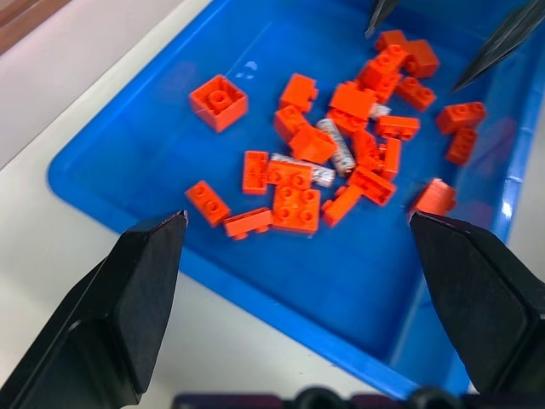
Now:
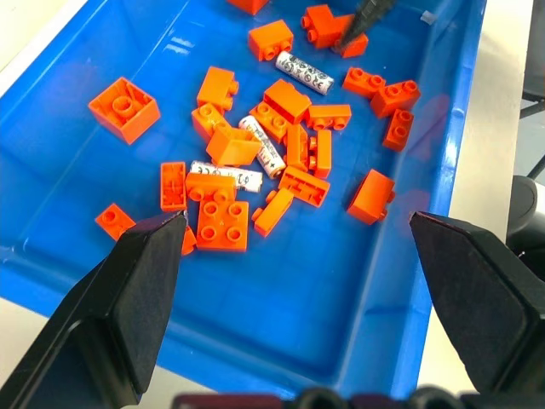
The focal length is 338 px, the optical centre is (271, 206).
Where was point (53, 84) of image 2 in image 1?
[171, 72]
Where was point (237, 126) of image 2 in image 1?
[315, 126]
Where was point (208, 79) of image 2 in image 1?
[292, 84]
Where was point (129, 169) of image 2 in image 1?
[217, 153]
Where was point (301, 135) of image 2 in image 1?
[370, 140]
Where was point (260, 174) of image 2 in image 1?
[331, 170]
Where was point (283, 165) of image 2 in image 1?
[353, 164]
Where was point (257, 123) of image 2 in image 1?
[334, 126]
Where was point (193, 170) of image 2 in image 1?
[274, 159]
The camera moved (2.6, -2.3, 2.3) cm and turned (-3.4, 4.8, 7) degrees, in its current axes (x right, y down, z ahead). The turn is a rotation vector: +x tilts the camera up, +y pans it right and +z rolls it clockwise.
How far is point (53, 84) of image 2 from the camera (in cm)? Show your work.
In image 1: (171, 72)
Lens distortion: small
Without the rotation = (171, 72) rotated by (3.4, -4.8, -7) degrees = (118, 59)
Shift in x = 118 - 53 = 65 px
Pixels from centre = 118 - 271 = -153 px
Depth = (focal length * move right - pixels from centre * move ahead) / shift = (338 * 2.6 - (-153) * 2.3) / 65 = (878.8 - (-351.9)) / 65 = 1230.7 / 65 = 18.9 cm
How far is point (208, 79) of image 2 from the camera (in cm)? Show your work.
In image 1: (292, 84)
Lens distortion: small
Without the rotation = (292, 84) rotated by (3.4, -4.8, -7) degrees = (247, 61)
Shift in x = 247 - 208 = 39 px
Pixels from centre = 247 - 271 = -24 px
Depth = (focal length * move right - pixels from centre * move ahead) / shift = (338 * 2.6 - (-24) * 2.3) / 39 = (878.8 - (-55.2)) / 39 = 934 / 39 = 23.9 cm
